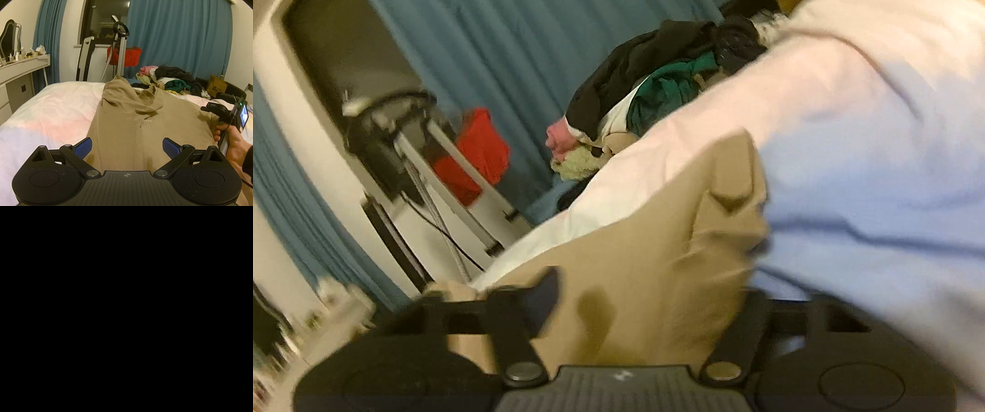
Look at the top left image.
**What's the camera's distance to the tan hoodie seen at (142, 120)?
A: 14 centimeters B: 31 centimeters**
B

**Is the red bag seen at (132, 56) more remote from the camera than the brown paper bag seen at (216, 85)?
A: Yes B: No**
B

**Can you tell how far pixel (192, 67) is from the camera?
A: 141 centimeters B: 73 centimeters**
A

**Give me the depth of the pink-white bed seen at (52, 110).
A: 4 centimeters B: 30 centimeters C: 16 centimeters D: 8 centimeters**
B

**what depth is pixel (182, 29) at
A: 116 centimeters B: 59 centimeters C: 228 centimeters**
A

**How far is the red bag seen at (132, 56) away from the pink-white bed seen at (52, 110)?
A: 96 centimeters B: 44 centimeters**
A

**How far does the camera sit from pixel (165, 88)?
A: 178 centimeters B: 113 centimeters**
B

